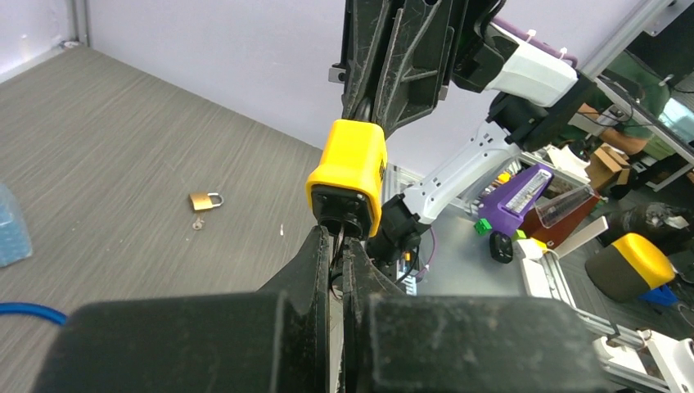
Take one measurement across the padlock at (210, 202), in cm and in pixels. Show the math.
Physical size: about 5.5 cm
Edge pixels: (191, 202), (223, 202)
Apparent size = 223 - 191 = 32 px
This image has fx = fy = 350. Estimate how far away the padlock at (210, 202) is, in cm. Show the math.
Depth = focal length * physical size / apparent size = 350 * 5.5 / 32 = 60.2 cm
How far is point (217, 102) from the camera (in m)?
0.866
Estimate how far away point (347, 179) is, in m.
0.131
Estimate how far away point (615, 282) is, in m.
2.370
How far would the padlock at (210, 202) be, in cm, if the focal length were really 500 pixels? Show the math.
Depth = focal length * physical size / apparent size = 500 * 5.5 / 32 = 85.9 cm
